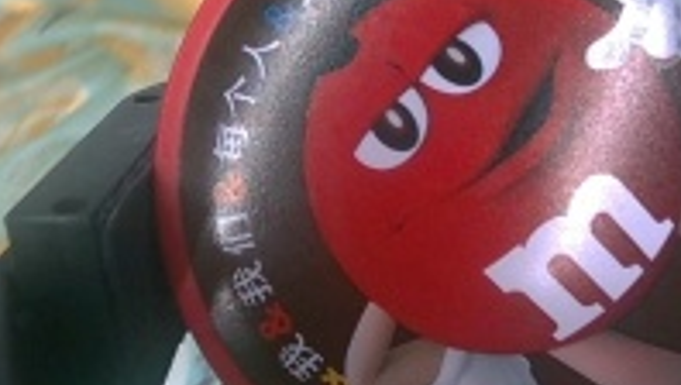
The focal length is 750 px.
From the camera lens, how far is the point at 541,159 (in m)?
0.08

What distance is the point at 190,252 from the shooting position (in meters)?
0.08

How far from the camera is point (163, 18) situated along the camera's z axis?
209 mm

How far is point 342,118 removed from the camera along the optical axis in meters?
0.08

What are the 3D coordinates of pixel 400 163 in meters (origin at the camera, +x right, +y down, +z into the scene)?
(0.007, -0.003, 0.079)

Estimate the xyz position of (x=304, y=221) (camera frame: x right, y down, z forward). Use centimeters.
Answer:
(-0.4, 0.3, 8.2)

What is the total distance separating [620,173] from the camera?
0.251 ft

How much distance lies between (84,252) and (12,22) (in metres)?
0.17

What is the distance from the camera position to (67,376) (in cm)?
8.1

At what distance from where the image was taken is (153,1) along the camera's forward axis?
0.20 metres

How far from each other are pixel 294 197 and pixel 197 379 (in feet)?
0.59

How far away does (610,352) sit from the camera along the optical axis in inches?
3.10

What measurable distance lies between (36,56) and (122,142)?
0.17 meters

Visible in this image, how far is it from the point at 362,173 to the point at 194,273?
0.85 inches

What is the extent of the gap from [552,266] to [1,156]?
186mm

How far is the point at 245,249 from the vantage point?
8.3 cm

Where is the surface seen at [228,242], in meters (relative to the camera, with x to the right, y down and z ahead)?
(-0.012, 0.005, 0.083)
